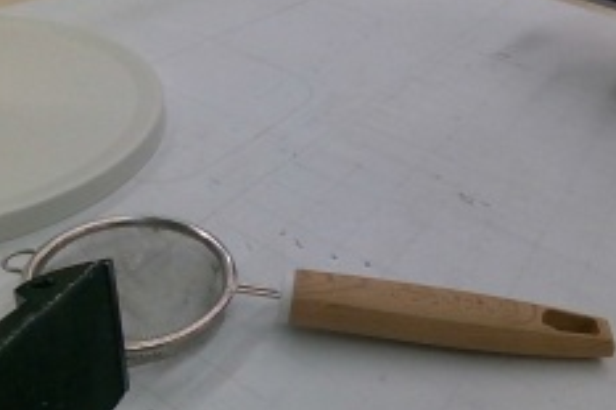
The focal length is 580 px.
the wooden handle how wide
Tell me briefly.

Maybe 19 millimetres.

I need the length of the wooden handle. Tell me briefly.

My estimate is 117 millimetres.

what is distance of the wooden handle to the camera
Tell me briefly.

About 197 millimetres from the camera.

